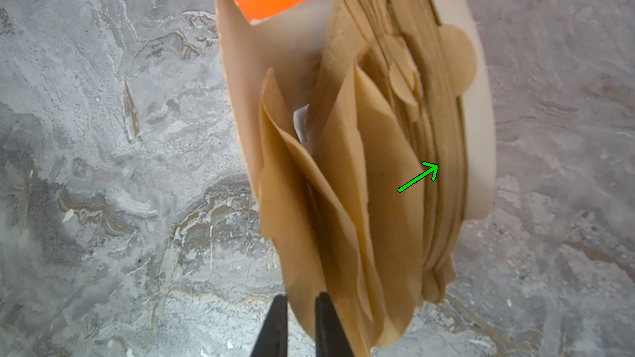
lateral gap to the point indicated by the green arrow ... right 4.5 cm
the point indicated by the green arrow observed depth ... 8.8 cm
